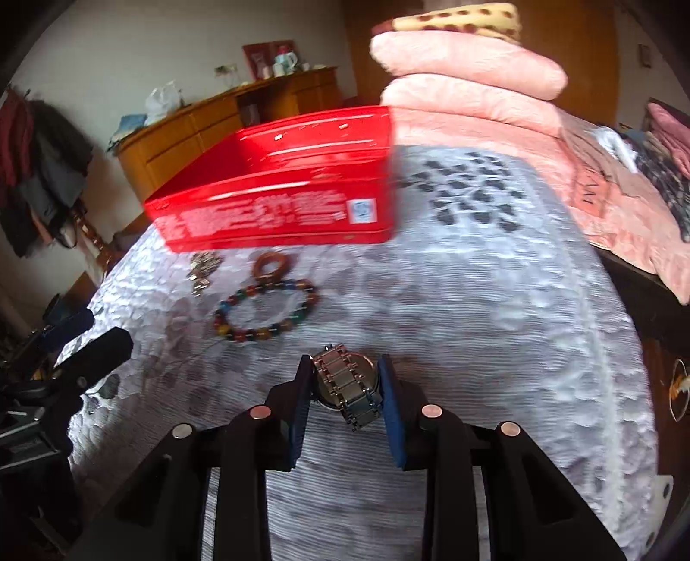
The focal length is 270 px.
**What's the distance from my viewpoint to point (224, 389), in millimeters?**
140 millimeters

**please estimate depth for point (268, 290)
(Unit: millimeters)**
188 millimeters

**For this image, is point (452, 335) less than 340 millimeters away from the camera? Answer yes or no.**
yes

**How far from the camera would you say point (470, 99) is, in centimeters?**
60.4 centimeters

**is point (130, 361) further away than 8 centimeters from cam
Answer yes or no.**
yes

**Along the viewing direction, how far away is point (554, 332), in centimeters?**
12.7 centimeters

